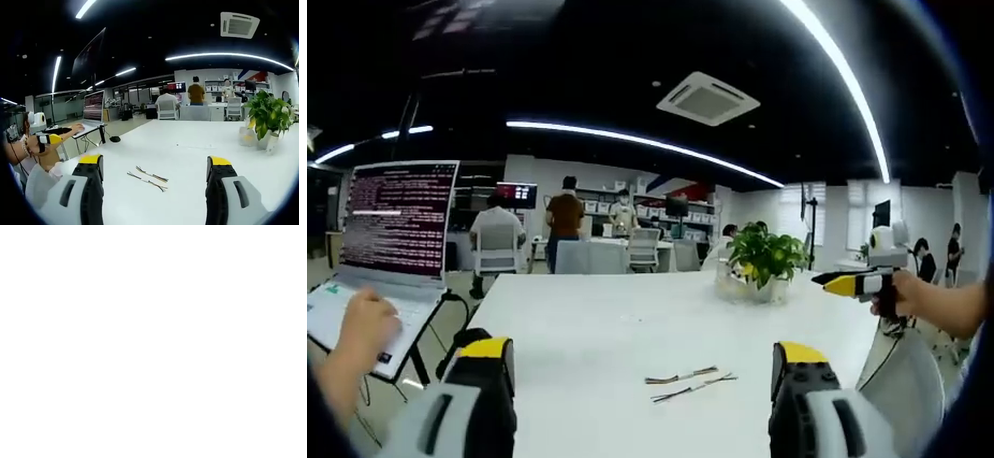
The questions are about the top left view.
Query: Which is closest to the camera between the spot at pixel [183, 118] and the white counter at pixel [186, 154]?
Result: white counter at pixel [186, 154]
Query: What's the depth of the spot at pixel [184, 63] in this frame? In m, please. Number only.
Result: 4.41
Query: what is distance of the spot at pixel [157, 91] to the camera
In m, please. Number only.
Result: 5.50
